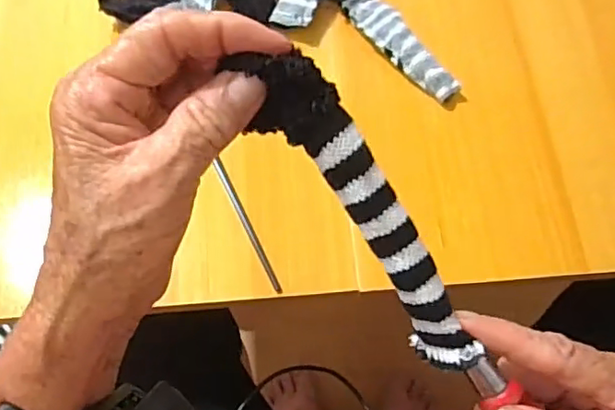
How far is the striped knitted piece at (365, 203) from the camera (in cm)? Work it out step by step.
Endpoints: (245, 54), (480, 361)
Real span ≈ 15.9 cm
Span in pixels = sqrt((480 - 245)^2 + (361 - 54)^2) = 387 px
Focal length ≈ 590 px
Distance = focal length * real span / span in pixels = 590 * 15.9 / 387 = 24.2 cm
